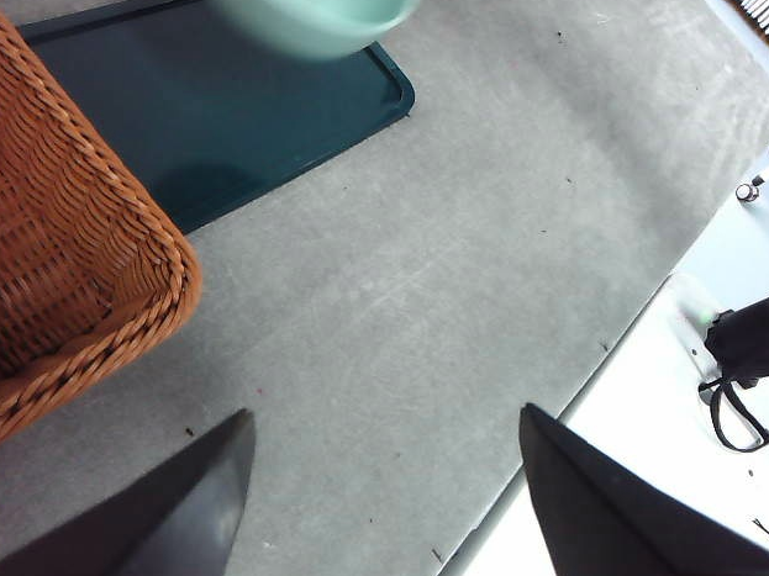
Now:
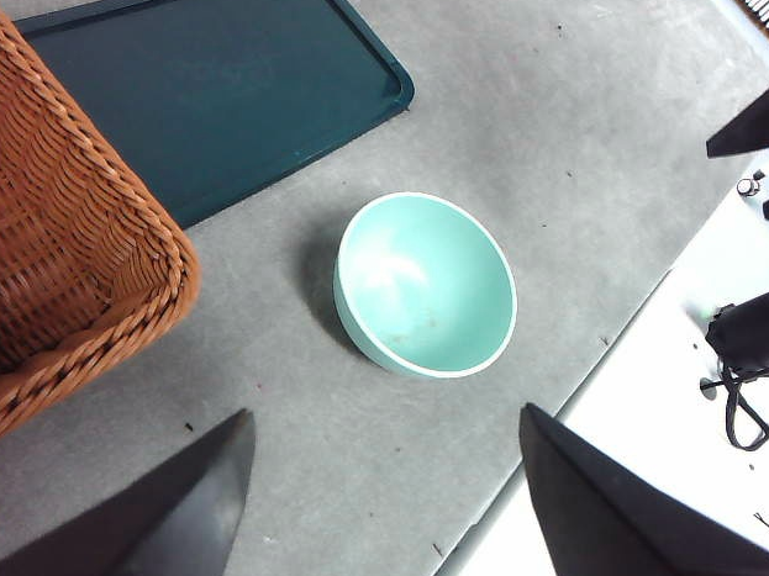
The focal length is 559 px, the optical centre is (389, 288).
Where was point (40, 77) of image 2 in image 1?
[42, 82]
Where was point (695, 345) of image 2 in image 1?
[694, 351]
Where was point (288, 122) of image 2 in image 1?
[289, 128]
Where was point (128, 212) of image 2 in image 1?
[130, 217]
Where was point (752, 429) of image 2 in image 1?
[749, 435]
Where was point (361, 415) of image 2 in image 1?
[360, 420]
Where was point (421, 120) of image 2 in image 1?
[422, 126]
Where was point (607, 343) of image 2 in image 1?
[607, 349]
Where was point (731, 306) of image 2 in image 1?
[730, 312]
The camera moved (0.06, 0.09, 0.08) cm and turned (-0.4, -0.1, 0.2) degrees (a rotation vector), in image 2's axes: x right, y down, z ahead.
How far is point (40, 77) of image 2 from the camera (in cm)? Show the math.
Match in image 1: (42, 82)
Lens distortion: small
Corrected for the turn = (42, 82) rotated by (0.4, 0.1, -0.2) degrees = (42, 79)
Shift in x = 42 - 40 = 2 px, too small to triangulate
Depth ≈ 27.4 cm
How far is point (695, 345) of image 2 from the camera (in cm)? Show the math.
Match in image 1: (694, 351)
Lens distortion: small
Corrected for the turn = (694, 351) rotated by (0.4, 0.1, -0.2) degrees = (695, 346)
Shift in y = 346 - 345 = 1 px, too small to triangulate
Depth ≈ 49.4 cm
